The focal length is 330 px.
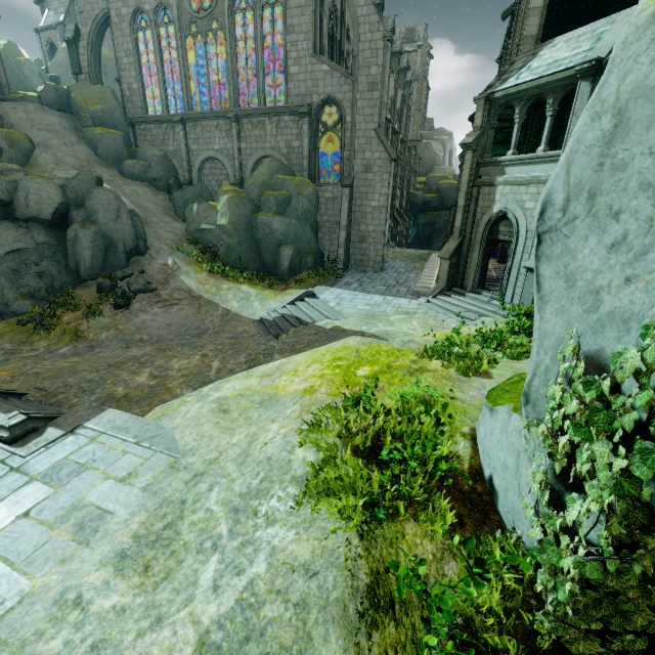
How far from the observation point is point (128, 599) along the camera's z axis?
4270 millimetres

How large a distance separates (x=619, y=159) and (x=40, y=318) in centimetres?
2067

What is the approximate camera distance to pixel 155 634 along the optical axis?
378cm

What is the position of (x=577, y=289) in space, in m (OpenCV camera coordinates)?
(2.55, -0.39, 3.34)

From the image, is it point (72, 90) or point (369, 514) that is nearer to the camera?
point (369, 514)

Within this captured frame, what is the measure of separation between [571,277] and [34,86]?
54901 mm

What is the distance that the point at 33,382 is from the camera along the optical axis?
423 inches

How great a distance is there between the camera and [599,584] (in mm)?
2734

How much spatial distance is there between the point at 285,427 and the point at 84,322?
48.1 feet

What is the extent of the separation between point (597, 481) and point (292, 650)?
3.52m

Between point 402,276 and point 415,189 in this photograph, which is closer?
point 402,276

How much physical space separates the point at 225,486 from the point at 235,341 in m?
9.39

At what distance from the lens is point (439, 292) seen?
17.2 meters

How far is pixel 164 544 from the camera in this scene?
4941 mm

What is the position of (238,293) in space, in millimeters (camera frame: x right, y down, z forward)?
(-5301, -2053, 19609)

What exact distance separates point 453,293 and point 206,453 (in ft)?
47.7

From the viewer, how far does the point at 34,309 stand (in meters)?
14.7

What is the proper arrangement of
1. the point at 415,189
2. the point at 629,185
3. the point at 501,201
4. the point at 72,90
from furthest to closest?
1. the point at 415,189
2. the point at 72,90
3. the point at 501,201
4. the point at 629,185

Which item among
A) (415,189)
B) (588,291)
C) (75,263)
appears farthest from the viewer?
(415,189)

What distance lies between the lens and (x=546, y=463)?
3.42m

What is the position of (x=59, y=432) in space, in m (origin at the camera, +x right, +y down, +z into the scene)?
(-5.86, 2.30, 7.17)

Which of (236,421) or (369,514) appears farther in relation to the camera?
(236,421)

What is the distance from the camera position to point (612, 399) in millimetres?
2701
